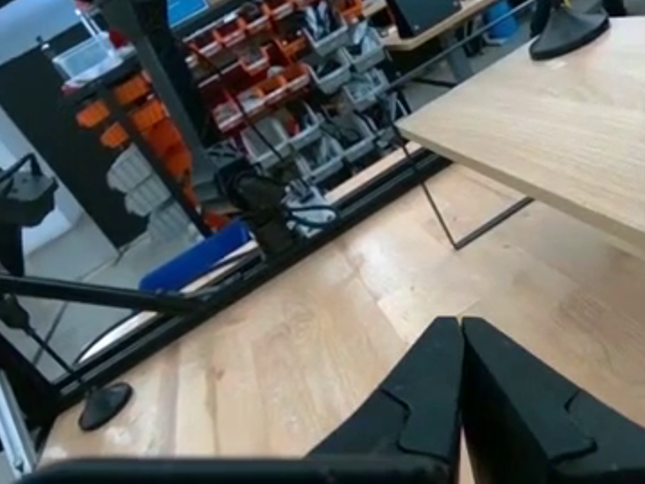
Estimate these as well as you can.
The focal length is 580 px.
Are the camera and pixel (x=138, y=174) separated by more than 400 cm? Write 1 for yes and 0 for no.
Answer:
0
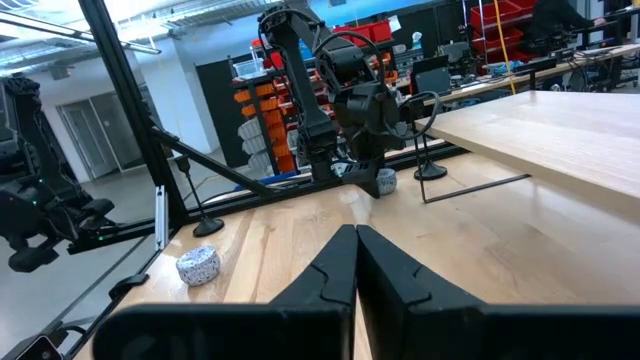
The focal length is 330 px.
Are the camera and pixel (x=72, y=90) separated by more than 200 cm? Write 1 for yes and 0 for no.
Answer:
1
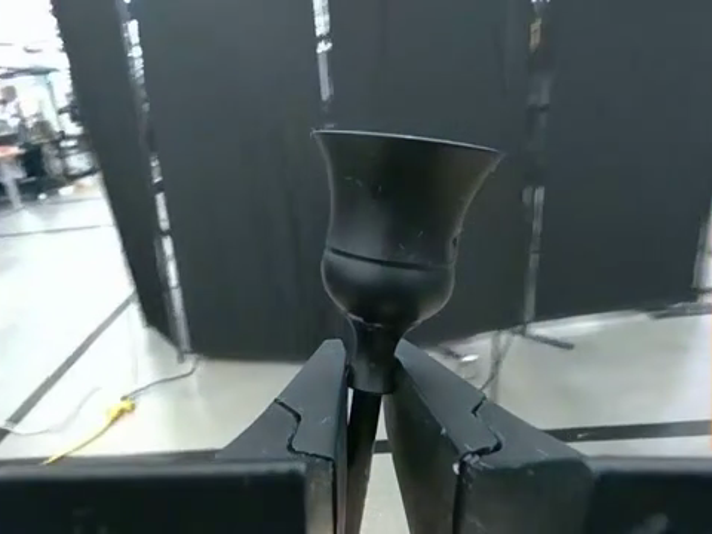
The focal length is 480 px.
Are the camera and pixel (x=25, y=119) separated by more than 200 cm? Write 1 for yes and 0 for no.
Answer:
1
